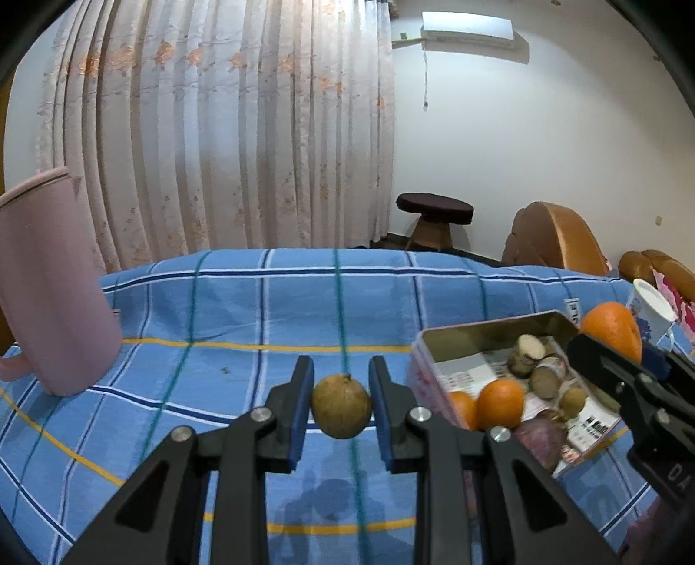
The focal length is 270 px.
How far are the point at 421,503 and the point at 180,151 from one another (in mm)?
1072

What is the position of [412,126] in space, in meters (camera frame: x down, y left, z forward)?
(-1.548, -0.654, 1.981)

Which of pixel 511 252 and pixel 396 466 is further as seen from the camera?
pixel 511 252

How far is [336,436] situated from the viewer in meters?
0.10

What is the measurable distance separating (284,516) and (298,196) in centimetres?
140.0

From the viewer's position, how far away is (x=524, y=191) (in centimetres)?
178.5

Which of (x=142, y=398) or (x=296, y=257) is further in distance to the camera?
(x=296, y=257)

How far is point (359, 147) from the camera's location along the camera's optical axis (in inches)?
68.07

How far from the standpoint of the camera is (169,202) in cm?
72.5

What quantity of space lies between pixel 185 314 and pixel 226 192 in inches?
35.65

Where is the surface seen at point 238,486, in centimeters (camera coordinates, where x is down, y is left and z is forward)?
(4.5, 2.4, 4.8)

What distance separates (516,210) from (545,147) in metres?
0.68

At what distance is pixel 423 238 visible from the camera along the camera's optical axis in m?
1.94

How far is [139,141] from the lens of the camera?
1.886 ft

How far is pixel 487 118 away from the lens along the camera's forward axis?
1637mm

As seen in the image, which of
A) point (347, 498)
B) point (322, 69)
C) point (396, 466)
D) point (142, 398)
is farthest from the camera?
point (322, 69)

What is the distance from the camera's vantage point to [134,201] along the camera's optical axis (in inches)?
24.33

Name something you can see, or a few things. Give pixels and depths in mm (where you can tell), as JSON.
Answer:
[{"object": "metal tin", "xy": [482, 331], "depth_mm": 219}, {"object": "small brown round fruit", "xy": [342, 407], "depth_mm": 99}, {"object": "tall pink jug", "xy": [48, 283]}]
